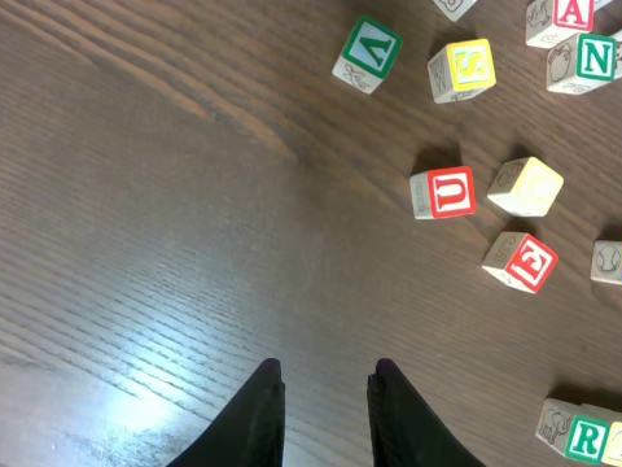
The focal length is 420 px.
From the image, the width of the yellow-faced cube located at (529,183) is estimated at 0.04 m.
The yellow block located at (471,53) and the yellow-faced cube located at (529,183) are 0.09 m apart.
The physical width of the yellow block located at (471,53) comes out to 0.03 m.
